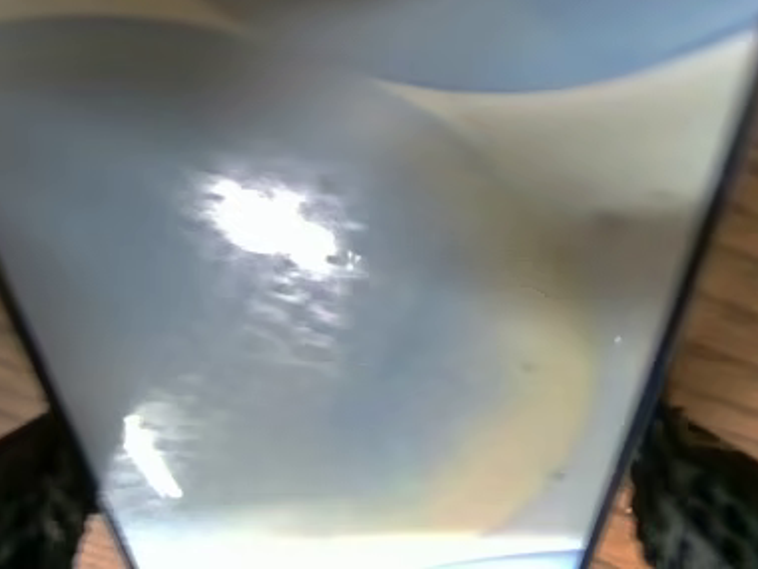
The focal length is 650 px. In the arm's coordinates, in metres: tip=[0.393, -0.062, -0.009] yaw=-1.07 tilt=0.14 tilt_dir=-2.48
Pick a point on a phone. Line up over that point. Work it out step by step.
Phone: pixel (332, 90)
Where the gripper would land: (364, 440)
Error right in the picture ≈ -0.004 m
Error up in the picture ≈ 0.056 m
Picture right, in the arm's axes = (cos(yaw), sin(yaw)) = (cos(-1.07), sin(-1.07)) = (0.480, -0.877)
Picture up, in the arm's axes = (-sin(yaw), cos(yaw)) = (0.877, 0.480)
Move = error right × picture right + error up × picture up = -0.004 × (0.480, -0.877) + 0.056 × (0.877, 0.480) = (0.047, 0.030) m
New position = tip + move = (0.393, -0.062) + (0.047, 0.030) = (0.440, -0.032) m
Distance to move = √(0.047² + 0.030²) = 0.056 m
Lined up already (within 0.02 m)? 0.056 ≥ 0.02, so no
